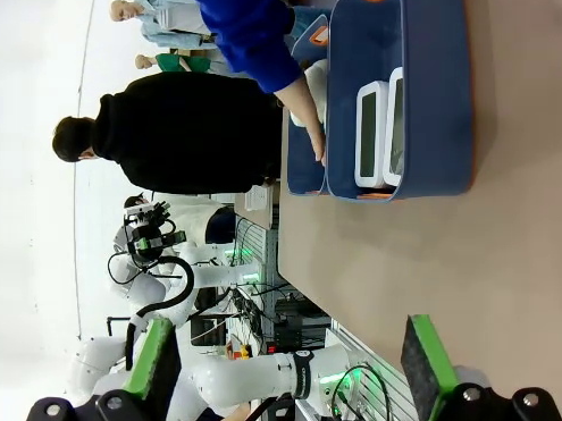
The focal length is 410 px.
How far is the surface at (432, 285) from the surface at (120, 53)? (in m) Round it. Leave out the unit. 4.61
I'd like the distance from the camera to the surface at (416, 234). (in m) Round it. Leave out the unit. 0.51
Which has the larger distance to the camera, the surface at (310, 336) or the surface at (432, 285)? surface at (310, 336)
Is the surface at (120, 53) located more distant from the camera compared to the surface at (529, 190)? yes
